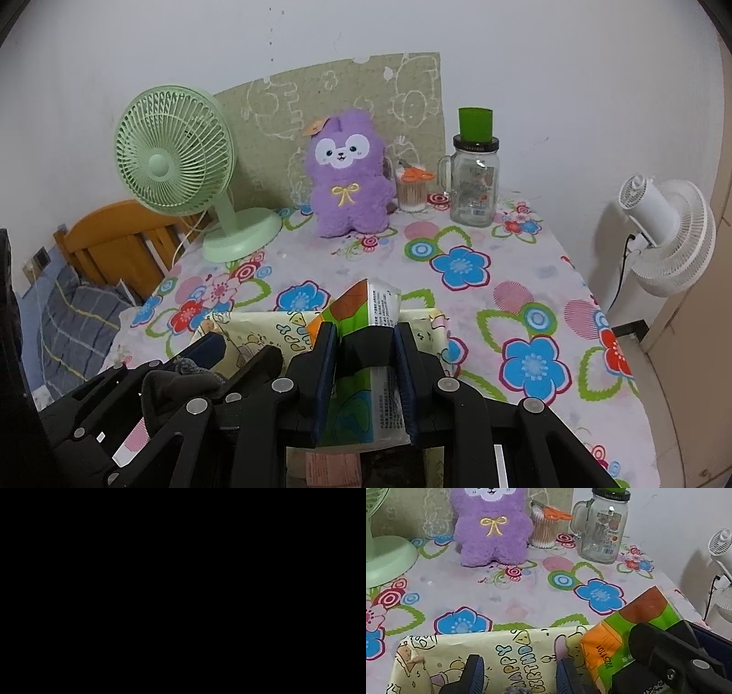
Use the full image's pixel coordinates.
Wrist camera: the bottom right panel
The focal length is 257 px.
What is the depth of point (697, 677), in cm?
6.3
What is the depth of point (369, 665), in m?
0.259
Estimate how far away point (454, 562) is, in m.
0.445
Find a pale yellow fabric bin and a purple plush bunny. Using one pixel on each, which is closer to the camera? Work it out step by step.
Pale yellow fabric bin: at (515, 659), depth: about 19.0 cm
Purple plush bunny: at (490, 509), depth: about 40.3 cm
Comparison: 19.0 < 40.3
Closer to the camera: pale yellow fabric bin
